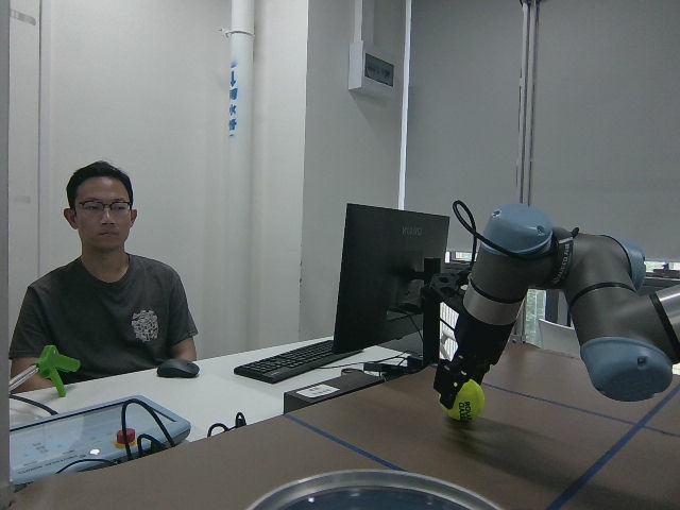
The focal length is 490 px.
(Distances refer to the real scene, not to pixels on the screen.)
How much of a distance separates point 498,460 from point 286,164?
2012mm

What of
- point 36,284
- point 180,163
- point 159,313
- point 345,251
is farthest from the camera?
point 180,163

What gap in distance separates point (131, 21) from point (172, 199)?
88.1 centimetres

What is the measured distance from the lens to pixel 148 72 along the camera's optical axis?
2477 mm

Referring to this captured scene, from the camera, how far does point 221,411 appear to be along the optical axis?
3.371ft

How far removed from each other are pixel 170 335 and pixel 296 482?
1.123m

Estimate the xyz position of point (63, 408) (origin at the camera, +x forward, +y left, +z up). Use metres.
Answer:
(1.025, 0.577, -0.316)

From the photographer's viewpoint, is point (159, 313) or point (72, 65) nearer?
point (159, 313)

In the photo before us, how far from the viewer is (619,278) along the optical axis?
53.5cm

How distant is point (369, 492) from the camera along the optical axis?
1.795 ft

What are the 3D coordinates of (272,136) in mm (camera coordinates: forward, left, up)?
(2512, 343, 614)

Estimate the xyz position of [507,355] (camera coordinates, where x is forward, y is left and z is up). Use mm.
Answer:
(1186, -402, -236)

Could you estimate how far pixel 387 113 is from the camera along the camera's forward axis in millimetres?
2793

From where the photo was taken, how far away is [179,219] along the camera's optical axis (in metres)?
2.634

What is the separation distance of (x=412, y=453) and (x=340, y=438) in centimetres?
10.4

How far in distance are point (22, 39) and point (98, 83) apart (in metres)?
0.332

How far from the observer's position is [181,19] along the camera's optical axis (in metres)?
2.576

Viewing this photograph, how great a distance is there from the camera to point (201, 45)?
2661 millimetres

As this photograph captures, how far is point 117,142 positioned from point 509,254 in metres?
2.301

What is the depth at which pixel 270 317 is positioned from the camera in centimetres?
253.9

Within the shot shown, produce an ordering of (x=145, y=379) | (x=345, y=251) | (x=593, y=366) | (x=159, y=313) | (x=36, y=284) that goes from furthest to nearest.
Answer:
(x=159, y=313) > (x=36, y=284) > (x=145, y=379) > (x=345, y=251) > (x=593, y=366)

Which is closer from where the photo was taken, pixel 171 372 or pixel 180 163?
pixel 171 372
